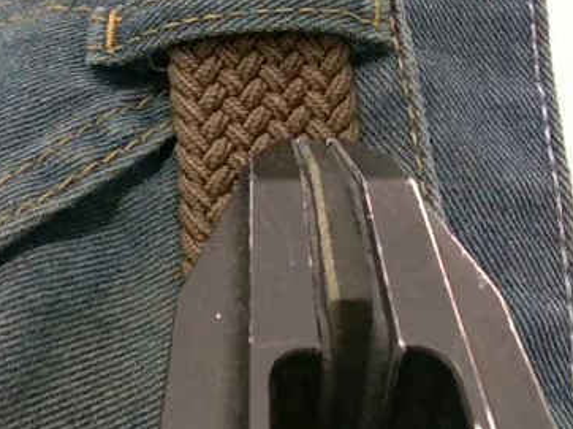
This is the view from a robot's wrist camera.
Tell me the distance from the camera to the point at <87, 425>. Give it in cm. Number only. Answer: 8.7
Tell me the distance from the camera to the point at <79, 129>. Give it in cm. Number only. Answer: 10.2
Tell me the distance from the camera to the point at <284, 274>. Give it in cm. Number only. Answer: 6.2
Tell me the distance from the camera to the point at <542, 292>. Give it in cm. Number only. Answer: 10.1
